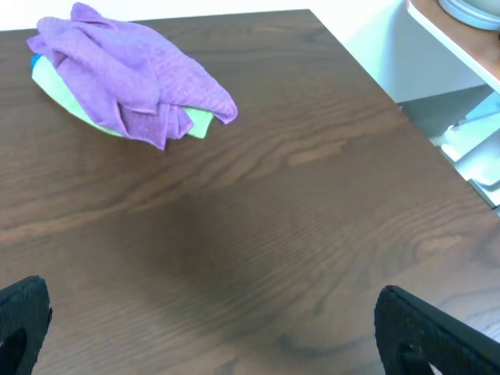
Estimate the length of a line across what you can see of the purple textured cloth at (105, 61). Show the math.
True span ≈ 23.6 cm
Endpoints: (47, 17), (190, 126)
Span in pixels = √((190 − 47)² + (126 − 17)²) = 180 px
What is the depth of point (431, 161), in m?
0.529
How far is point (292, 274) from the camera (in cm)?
37.9
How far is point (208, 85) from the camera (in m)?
0.439
